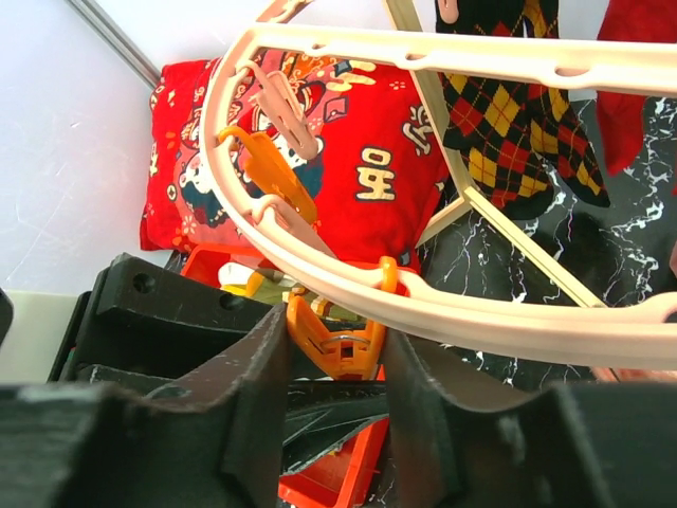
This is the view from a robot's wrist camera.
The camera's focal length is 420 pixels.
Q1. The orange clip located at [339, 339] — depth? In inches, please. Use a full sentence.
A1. The orange clip located at [339, 339] is at a depth of 6 inches.

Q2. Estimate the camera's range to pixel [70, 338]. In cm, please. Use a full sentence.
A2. The z-distance from the camera to pixel [70, 338] is 15 centimeters.

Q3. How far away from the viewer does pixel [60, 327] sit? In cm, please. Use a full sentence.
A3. In this image, the depth of pixel [60, 327] is roughly 15 centimeters.

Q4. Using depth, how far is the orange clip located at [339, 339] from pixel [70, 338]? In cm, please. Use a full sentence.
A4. Measured point to point, the orange clip located at [339, 339] and pixel [70, 338] are 10 centimeters apart.

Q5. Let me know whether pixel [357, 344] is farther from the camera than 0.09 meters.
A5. yep

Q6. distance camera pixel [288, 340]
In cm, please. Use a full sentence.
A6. The distance between the lens and pixel [288, 340] is 13 centimeters.

